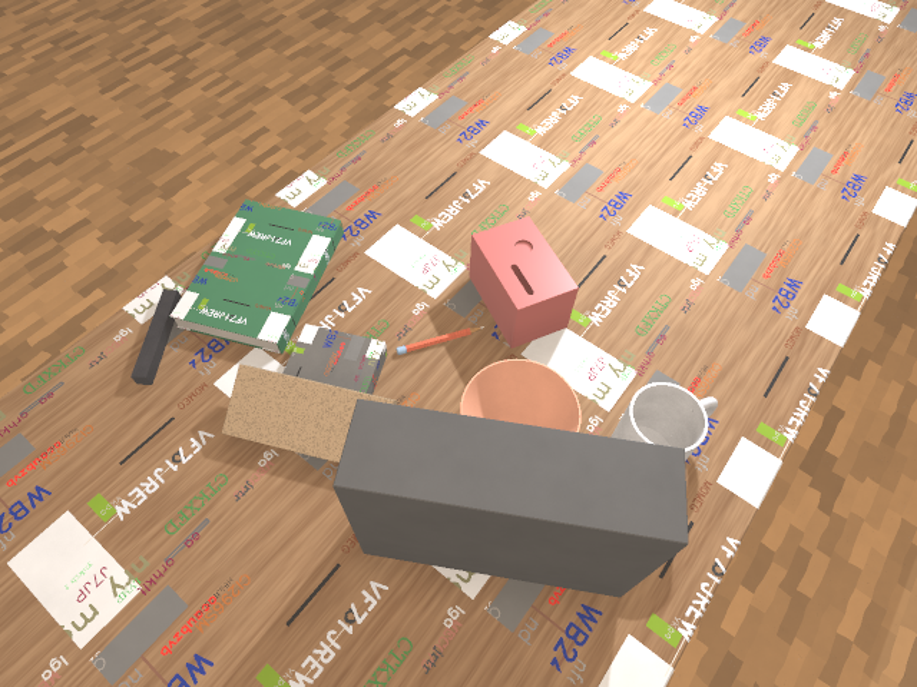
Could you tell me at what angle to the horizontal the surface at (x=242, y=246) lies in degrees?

roughly 0 deg

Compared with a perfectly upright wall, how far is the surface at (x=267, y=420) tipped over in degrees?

roughly 63 deg

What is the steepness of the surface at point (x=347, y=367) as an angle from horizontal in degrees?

roughly 0 deg

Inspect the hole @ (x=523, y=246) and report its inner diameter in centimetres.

roughly 2.1 cm

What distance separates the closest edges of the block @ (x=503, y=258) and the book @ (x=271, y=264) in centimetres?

roughly 18.0 cm

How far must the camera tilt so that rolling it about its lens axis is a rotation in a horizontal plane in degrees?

roughly 32 deg

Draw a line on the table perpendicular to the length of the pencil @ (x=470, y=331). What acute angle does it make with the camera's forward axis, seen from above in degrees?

roughly 19 deg

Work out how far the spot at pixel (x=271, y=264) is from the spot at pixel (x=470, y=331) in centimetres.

roughly 26.2 cm

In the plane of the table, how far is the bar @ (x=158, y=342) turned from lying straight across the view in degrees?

roughly 88 deg

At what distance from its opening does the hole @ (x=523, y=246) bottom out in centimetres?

roughly 0.4 cm

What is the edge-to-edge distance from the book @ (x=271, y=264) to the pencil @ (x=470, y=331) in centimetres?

roughly 12.7 cm

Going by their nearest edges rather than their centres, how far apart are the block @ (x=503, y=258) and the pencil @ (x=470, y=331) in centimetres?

roughly 1.8 cm

